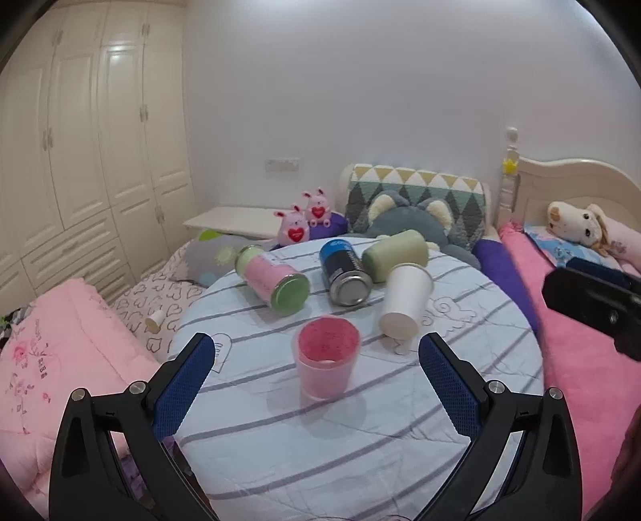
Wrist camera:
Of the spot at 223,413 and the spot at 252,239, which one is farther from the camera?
spot at 252,239
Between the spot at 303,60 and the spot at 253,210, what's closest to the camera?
spot at 303,60
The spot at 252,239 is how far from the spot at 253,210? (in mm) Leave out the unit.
445
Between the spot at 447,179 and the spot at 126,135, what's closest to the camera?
spot at 447,179
